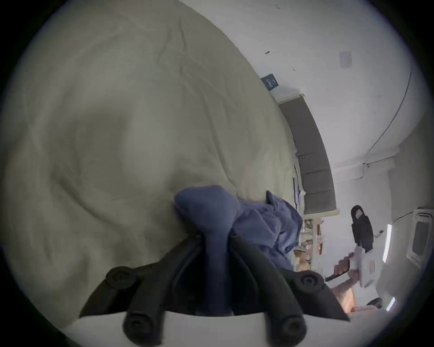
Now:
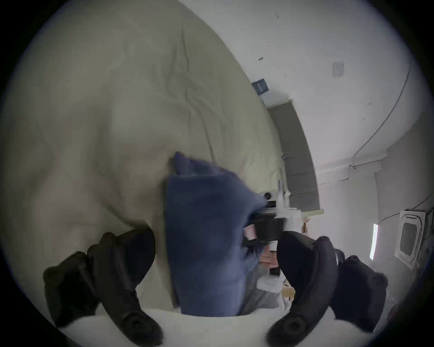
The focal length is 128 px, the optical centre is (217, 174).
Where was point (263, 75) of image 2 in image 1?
[272, 70]
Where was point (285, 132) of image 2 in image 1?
[298, 128]
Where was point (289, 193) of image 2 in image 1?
[304, 192]
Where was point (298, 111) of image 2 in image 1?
[310, 107]
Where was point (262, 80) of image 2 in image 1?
[271, 75]
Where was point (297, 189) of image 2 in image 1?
[313, 188]
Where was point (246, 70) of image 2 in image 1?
[253, 63]
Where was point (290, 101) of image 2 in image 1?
[301, 96]
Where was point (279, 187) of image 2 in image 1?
[294, 186]
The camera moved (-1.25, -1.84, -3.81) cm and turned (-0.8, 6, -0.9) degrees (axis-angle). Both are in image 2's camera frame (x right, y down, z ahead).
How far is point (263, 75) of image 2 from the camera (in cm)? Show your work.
Same point in image 1: (272, 70)
Lens distortion: too large to triangulate
Depth ~ 90.3 cm
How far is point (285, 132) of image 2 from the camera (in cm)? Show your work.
Same point in image 1: (298, 128)
Lens distortion: too large to triangulate
Depth ~ 108.6 cm
